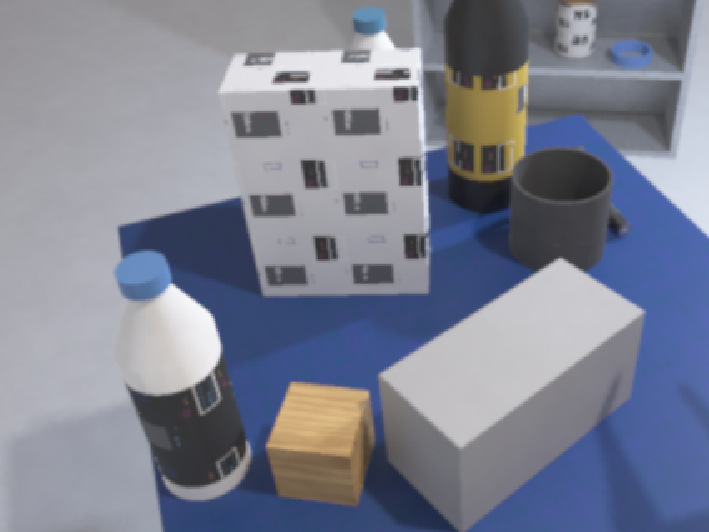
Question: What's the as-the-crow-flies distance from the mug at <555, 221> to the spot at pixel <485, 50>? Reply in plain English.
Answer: That's roughly 6.3 inches.

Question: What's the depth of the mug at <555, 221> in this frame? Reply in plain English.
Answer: 27.5 inches, roughly.

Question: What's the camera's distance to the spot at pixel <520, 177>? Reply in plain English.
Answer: I'd say 29.5 inches.

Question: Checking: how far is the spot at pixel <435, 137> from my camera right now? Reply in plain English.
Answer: Its depth is about 80.5 inches.

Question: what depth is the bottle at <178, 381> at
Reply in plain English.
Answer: Roughly 20.5 inches from the viewpoint.

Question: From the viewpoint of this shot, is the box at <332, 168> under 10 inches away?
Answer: no

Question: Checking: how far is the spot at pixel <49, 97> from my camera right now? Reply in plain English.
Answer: Somewhere near 95.0 inches.

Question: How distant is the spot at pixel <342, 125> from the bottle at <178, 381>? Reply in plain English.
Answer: That's roughly 9.1 inches.

